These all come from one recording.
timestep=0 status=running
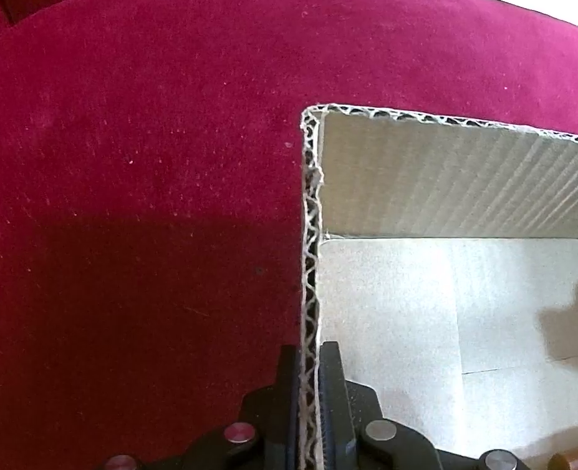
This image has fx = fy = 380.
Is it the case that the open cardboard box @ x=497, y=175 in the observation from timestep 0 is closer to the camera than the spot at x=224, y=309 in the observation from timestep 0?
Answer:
yes
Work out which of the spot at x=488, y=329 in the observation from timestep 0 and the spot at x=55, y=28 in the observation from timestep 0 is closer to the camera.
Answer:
the spot at x=488, y=329 in the observation from timestep 0
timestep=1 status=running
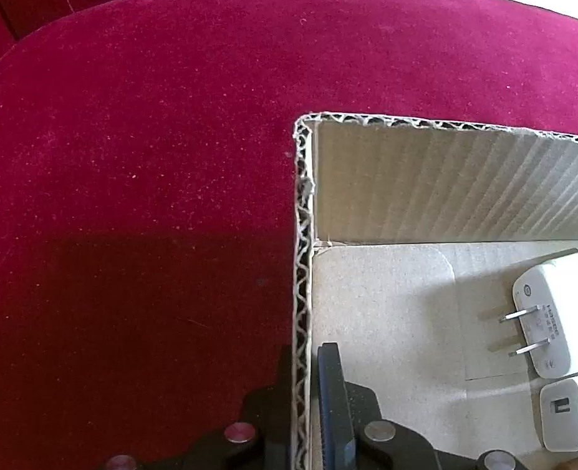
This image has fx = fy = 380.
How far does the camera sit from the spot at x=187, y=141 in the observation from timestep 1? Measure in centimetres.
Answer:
23.5 centimetres
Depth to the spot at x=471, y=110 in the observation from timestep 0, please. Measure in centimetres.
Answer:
18.4 centimetres
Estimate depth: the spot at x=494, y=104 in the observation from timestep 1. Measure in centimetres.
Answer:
23.1 centimetres
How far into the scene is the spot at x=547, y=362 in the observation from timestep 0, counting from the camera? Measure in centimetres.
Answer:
12.8 centimetres
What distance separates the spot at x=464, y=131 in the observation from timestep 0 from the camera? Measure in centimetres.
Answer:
9.7 centimetres
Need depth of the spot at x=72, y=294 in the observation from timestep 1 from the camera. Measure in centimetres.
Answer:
19.4 centimetres
